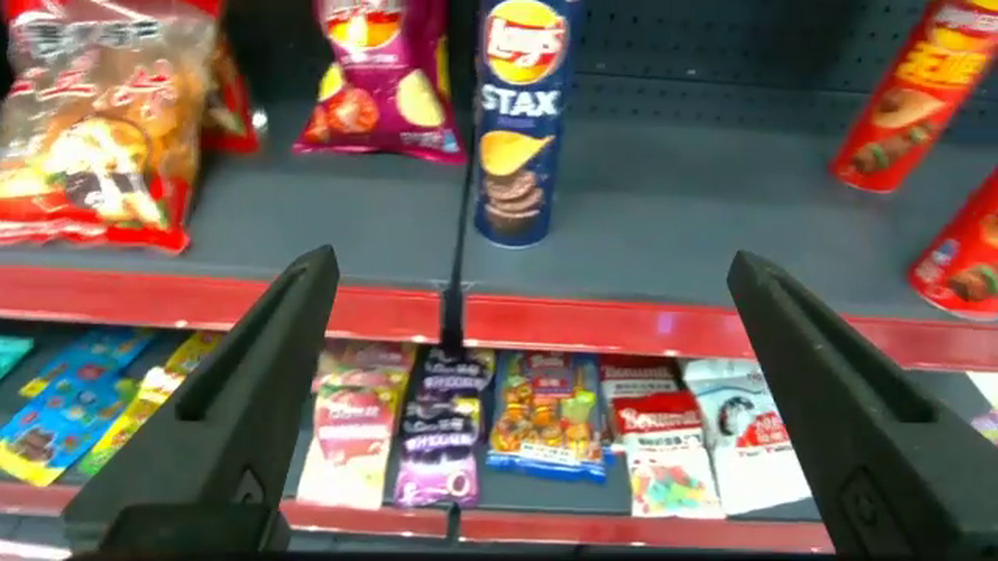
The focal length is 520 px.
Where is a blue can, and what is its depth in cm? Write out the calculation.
Position in the image: (518, 127)
Opposite edges: (478, 119), (560, 125)
Apparent span = √((560 - 478)² + (125 - 119)²) = 82 px
True span ≈ 5.7 cm
Distance from the camera = focal length × true span / apparent span = 520 × 5.7 / 82 = 36.1 cm
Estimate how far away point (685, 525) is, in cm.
68.7
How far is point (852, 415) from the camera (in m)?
0.083
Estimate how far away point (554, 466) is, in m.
0.689
